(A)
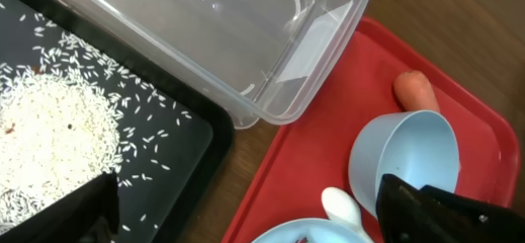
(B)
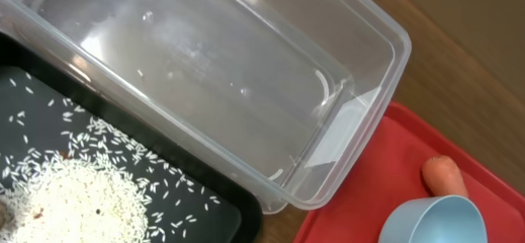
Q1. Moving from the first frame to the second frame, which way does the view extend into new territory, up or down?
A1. up

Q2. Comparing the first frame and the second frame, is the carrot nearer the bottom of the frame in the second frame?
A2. yes

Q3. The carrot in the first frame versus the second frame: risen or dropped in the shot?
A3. risen

